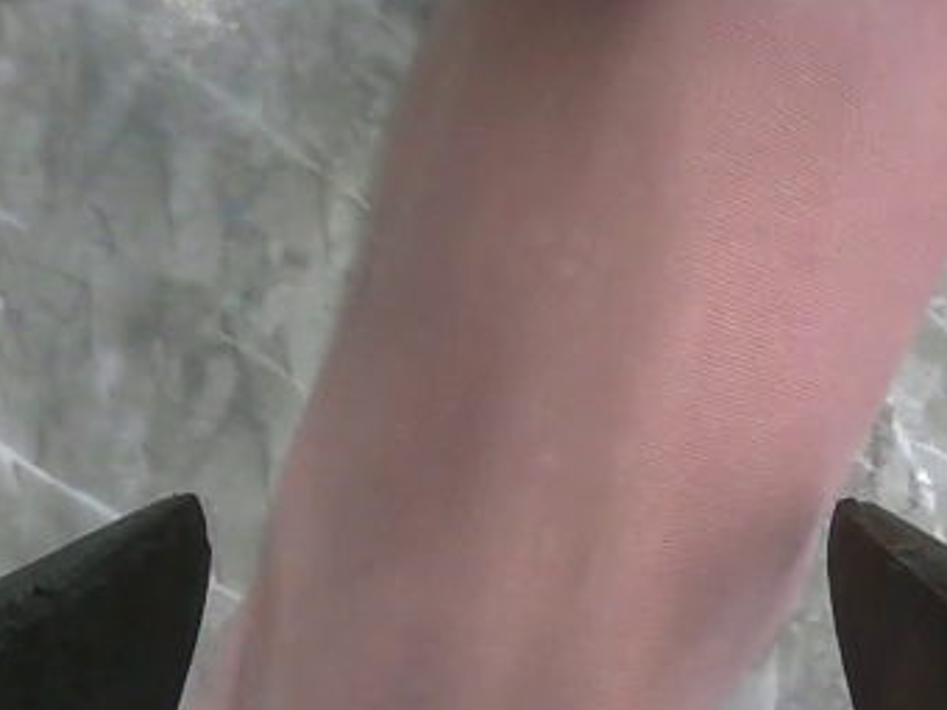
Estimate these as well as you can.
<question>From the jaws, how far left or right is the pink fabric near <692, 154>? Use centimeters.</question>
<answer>2.2 cm to the right.</answer>
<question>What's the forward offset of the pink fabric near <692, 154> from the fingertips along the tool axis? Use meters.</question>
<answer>About 0.026 m.</answer>
